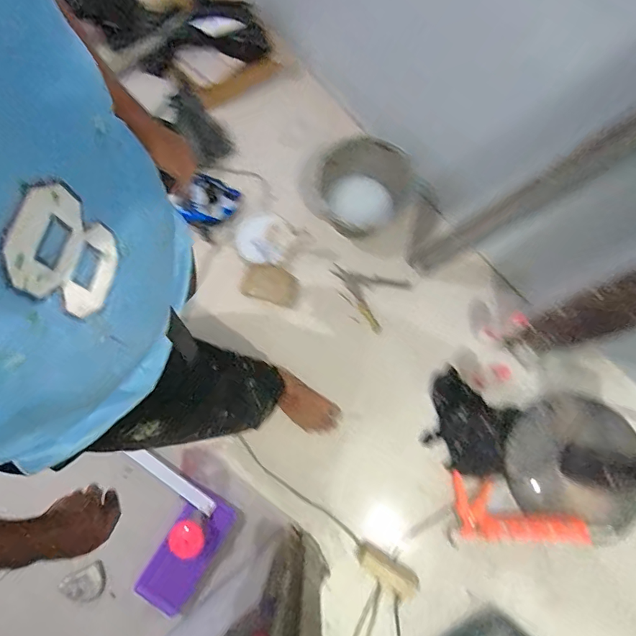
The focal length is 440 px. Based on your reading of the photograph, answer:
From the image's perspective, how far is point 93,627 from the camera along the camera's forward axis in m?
1.27

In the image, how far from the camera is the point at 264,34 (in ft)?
4.84

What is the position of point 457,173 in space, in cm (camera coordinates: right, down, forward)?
(38.1, -39.4, 121.0)

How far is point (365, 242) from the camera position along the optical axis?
1.36m

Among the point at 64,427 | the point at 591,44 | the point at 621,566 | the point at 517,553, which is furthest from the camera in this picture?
the point at 621,566

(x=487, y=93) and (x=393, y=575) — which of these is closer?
(x=487, y=93)

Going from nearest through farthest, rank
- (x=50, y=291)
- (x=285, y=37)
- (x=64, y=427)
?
(x=50, y=291), (x=64, y=427), (x=285, y=37)

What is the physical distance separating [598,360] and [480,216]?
567 millimetres

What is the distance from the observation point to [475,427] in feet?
4.02

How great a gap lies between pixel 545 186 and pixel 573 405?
0.58 m

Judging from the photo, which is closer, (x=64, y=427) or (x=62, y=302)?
(x=62, y=302)

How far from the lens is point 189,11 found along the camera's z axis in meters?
1.49

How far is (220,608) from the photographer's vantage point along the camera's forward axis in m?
1.08

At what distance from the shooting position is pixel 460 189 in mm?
1239

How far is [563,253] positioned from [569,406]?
40.7cm

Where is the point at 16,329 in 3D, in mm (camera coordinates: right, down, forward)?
(-150, 6, 221)

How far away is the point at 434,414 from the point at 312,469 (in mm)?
373

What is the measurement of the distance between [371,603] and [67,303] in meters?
1.17

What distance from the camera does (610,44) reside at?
66.5 cm

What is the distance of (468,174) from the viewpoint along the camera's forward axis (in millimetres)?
1189

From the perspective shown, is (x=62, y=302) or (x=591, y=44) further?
(x=591, y=44)

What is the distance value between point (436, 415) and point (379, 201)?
66.1cm

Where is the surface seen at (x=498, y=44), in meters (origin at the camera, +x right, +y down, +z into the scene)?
(0.334, -0.504, 0.821)
